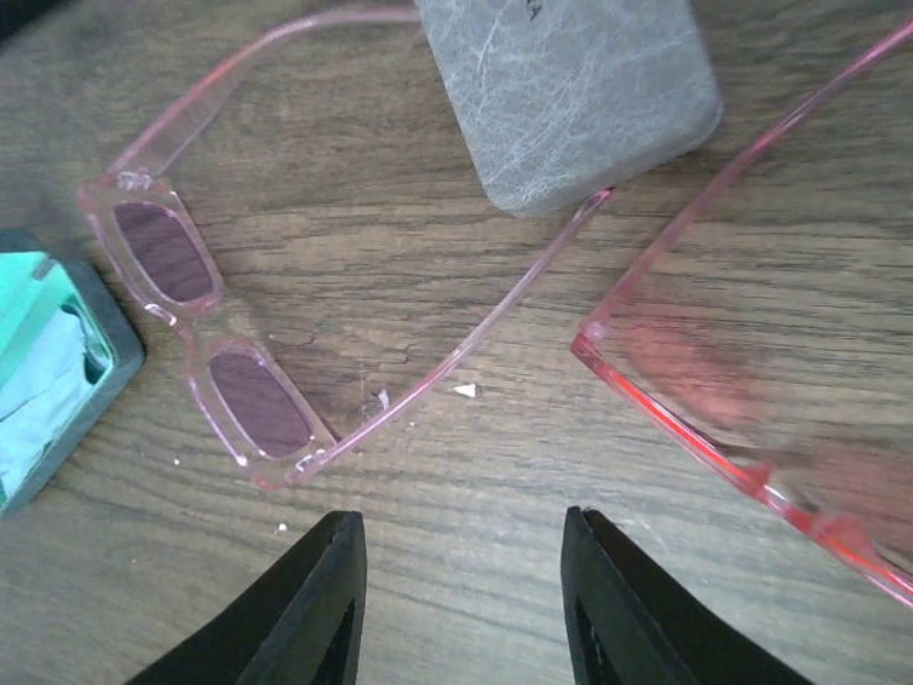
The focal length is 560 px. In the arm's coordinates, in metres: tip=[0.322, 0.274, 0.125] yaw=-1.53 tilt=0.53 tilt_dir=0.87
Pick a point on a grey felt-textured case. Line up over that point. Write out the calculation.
Grey felt-textured case: at (575, 93)
Spot straight below the gripper: (585, 416)
Gap right in the image: about 0.004 m
Gap up in the image: about 0.096 m
Image right, in the arm's axes = (cos(yaw), sin(yaw)) = (cos(-1.53), sin(-1.53)) = (0.041, -0.999)
Image up, in the arm's axes = (-sin(yaw), cos(yaw)) = (0.999, 0.041)
Move = gap right * image right + gap up * image up = 0.004 * (0.041, -0.999) + 0.096 * (0.999, 0.041) = (0.096, 0.000) m
Goal = tip + move = (0.322, 0.274) + (0.096, 0.000) = (0.418, 0.274) m
Length of the move = sqrt(0.096^2 + 0.000^2) = 0.096 m
Lined up before the move (within 0.02 m)? 0.096 >= 0.02, so no
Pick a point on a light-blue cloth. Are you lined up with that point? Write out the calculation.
Light-blue cloth: at (46, 391)
Spot straight below the gripper: (585, 416)
Gap right in the image: about -0.289 m
Gap up in the image: about -0.011 m (measured in the arm's xy plane; from this camera angle, the point appears above the landing spot)
Image right, in the arm's axes = (cos(yaw), sin(yaw)) = (cos(-1.53), sin(-1.53)) = (0.041, -0.999)
Image up, in the arm's axes = (-sin(yaw), cos(yaw)) = (0.999, 0.041)
Move = gap right * image right + gap up * image up = -0.289 * (0.041, -0.999) + (-0.011) * (0.999, 0.041) = (-0.023, 0.288) m
Goal = tip + move = (0.322, 0.274) + (-0.023, 0.288) = (0.299, 0.562) m
Length of the move = sqrt((-0.023)^2 + 0.288^2) = 0.289 m
Lined up (within 0.02 m)? 0.289 >= 0.02, so no
